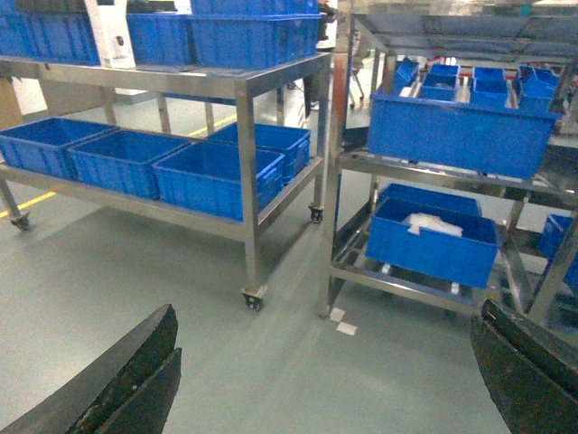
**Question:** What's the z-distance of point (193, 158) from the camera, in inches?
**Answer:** 64

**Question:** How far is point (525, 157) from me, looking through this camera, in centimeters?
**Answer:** 95

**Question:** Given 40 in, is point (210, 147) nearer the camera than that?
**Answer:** no

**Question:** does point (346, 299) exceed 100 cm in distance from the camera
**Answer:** yes

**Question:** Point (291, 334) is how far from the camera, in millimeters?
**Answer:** 1390

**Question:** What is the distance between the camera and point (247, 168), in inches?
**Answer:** 46

